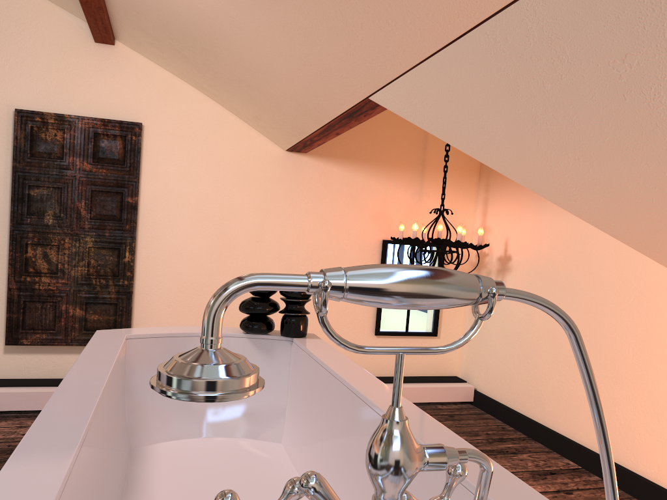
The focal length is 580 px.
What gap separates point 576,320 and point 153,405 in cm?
209

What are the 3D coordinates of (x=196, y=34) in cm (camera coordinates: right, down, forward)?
(-60, -105, 254)

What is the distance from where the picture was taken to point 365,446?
1.38 meters

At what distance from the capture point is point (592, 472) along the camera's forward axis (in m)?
2.76

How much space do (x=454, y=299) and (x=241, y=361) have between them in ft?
0.49

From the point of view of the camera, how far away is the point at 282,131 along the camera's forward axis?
3202 millimetres

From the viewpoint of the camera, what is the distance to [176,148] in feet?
11.1

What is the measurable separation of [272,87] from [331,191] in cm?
111

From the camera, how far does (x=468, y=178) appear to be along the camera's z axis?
392 cm

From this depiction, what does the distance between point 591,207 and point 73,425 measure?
4.11 ft

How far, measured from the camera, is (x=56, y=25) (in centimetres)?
318

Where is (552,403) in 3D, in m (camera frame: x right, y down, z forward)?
(1.17, 0.70, 3.09)

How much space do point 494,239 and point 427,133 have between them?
0.83 m

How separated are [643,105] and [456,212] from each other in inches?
111

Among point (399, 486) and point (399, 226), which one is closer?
point (399, 486)

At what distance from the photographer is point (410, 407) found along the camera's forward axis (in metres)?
1.33

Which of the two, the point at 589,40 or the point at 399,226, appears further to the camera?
the point at 399,226

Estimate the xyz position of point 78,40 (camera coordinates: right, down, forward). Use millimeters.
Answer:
(-1421, -1296, 3217)

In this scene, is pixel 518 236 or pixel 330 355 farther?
pixel 518 236

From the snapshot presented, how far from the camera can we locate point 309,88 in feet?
7.79

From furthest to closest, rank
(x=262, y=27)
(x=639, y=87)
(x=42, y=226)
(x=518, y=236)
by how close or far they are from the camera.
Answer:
(x=518, y=236)
(x=42, y=226)
(x=262, y=27)
(x=639, y=87)

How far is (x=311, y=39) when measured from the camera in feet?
6.43

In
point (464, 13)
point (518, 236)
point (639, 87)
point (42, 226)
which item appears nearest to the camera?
point (639, 87)
